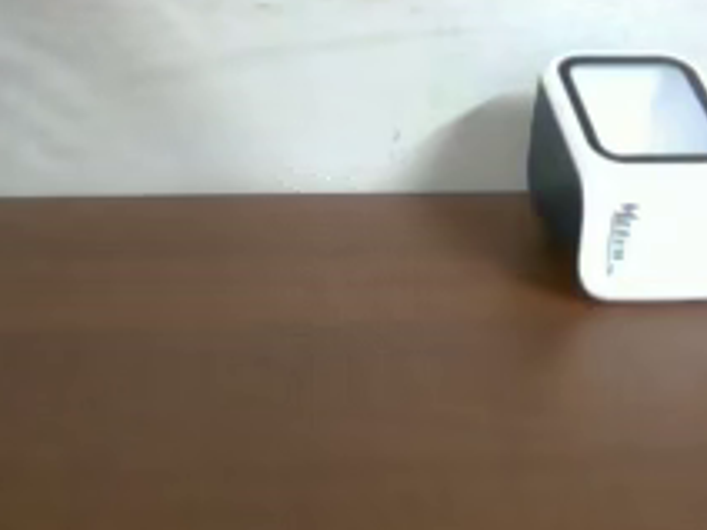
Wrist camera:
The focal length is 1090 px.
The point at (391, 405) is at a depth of 451mm.
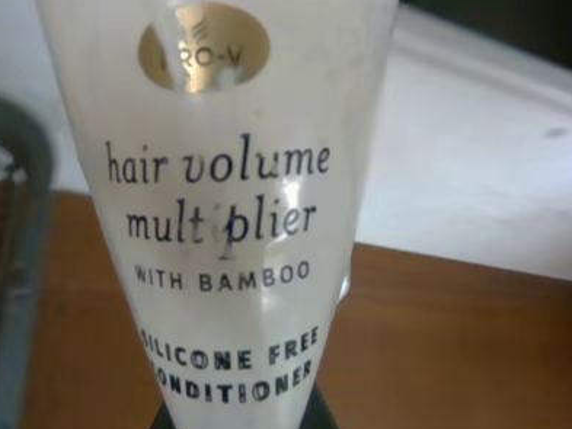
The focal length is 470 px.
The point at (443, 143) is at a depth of 672mm.
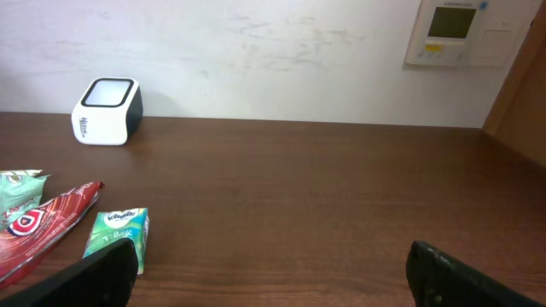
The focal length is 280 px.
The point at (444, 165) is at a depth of 504mm.
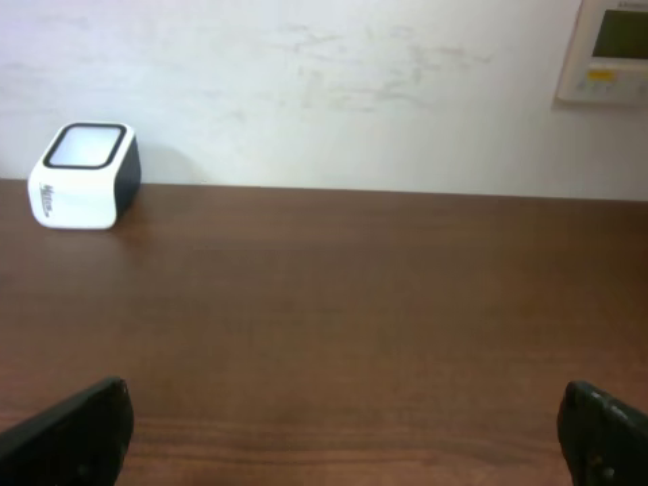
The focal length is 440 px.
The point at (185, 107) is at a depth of 577mm.
